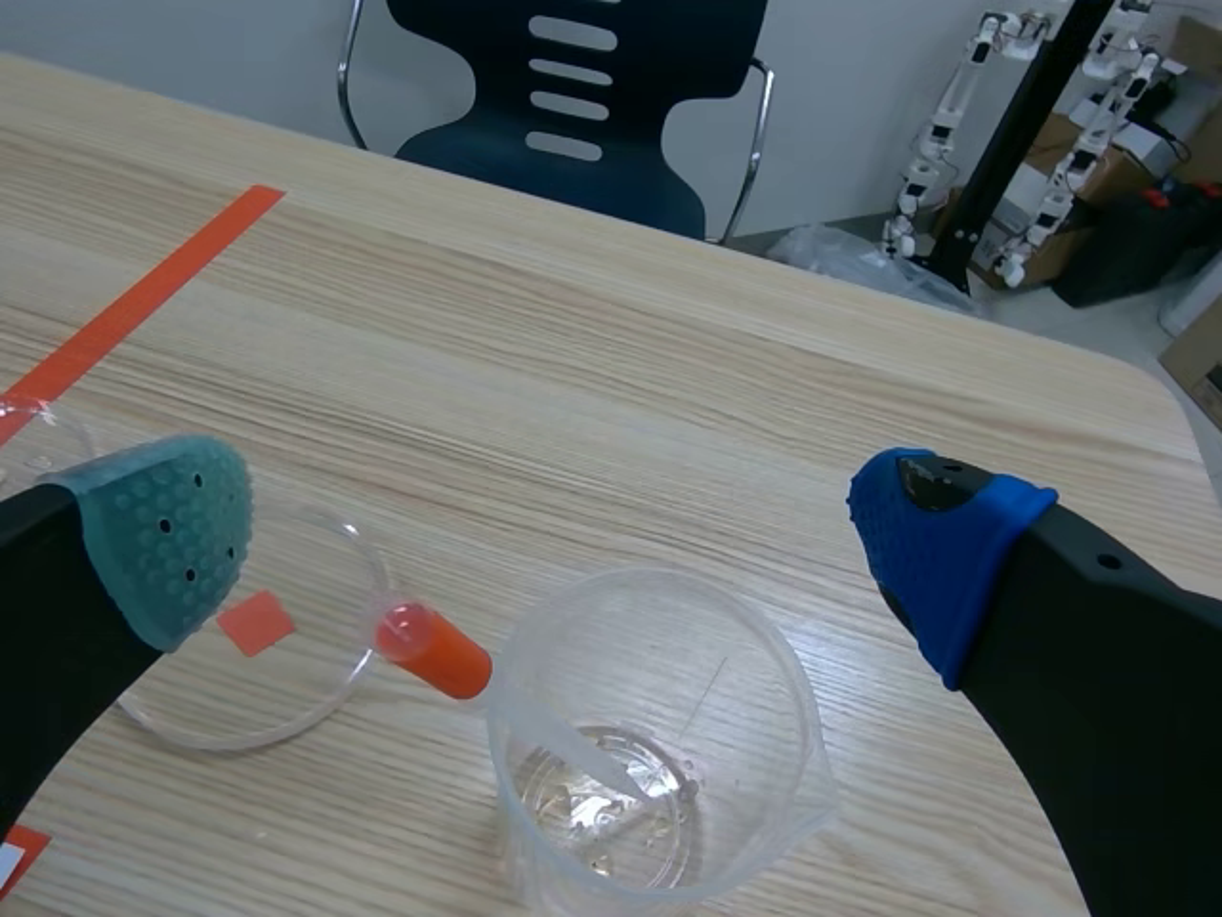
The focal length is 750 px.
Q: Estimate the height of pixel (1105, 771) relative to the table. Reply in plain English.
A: It's 0.186 m up.
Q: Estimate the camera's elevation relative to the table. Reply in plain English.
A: The camera is at 0.255 m.
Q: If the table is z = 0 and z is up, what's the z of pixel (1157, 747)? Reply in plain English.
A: It's 0.193 m up.
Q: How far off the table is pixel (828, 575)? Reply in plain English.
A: It's 0.000 m up.
